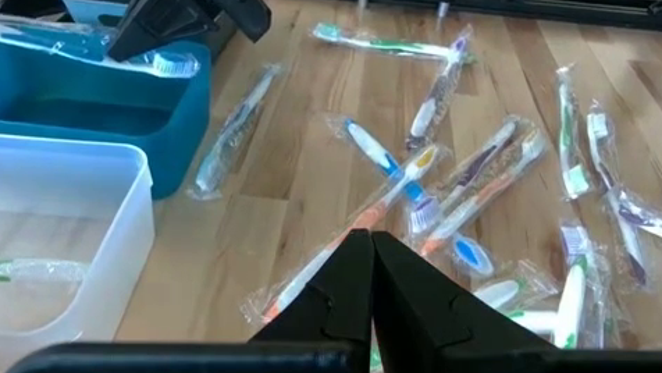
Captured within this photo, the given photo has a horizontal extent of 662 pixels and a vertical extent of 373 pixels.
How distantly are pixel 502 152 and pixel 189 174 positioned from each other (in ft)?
0.875

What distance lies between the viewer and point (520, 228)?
338 mm

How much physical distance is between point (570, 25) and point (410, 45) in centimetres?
24.6

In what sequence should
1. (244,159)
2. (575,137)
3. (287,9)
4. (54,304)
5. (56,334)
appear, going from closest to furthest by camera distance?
(56,334) < (54,304) < (244,159) < (575,137) < (287,9)

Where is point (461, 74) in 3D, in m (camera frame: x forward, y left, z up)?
(0.495, -0.143, 0.123)

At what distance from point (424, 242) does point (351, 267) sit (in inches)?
9.58

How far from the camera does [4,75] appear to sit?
1.253 feet

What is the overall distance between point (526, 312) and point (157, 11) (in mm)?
313

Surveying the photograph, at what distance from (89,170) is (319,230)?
160 millimetres

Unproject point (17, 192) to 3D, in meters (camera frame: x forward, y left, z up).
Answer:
(0.313, 0.221, -0.004)

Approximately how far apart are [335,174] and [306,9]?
12.76 inches

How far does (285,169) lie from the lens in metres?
0.373

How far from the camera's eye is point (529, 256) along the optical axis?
31.9cm

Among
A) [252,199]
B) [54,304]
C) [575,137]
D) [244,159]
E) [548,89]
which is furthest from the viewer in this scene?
[548,89]

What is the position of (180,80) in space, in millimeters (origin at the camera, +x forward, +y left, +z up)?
(398, 134, 95)

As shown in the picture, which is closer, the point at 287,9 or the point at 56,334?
the point at 56,334

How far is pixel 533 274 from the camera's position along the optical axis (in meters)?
0.305

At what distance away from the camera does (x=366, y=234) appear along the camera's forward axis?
10.5 cm

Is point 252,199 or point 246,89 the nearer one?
point 252,199

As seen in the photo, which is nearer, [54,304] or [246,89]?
[54,304]

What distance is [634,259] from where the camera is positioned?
0.319m

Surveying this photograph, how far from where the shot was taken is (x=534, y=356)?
38 millimetres

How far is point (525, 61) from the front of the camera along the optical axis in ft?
1.716
